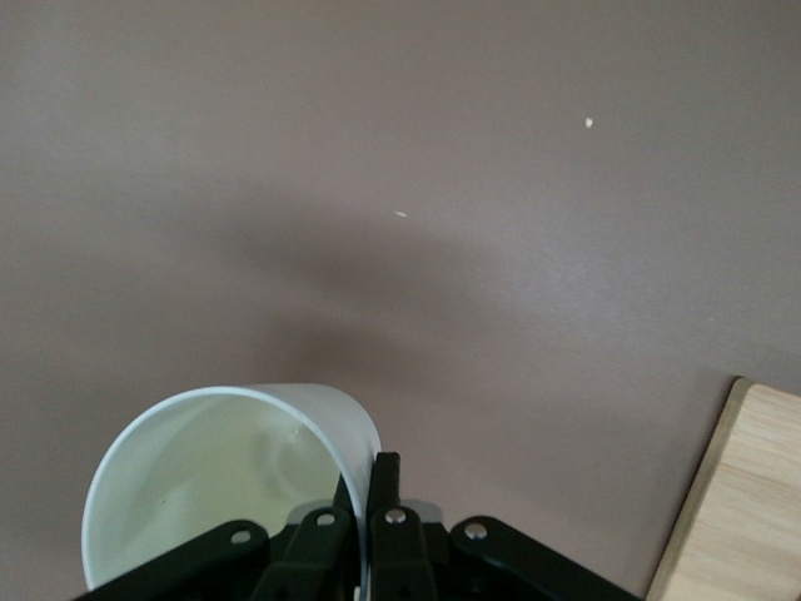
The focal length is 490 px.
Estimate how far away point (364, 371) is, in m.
0.314
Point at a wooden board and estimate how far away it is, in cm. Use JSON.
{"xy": [735, 539], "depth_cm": 28.8}
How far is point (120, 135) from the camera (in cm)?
32.0
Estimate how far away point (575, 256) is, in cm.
29.5
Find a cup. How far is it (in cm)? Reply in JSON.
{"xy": [215, 456], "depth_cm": 18.1}
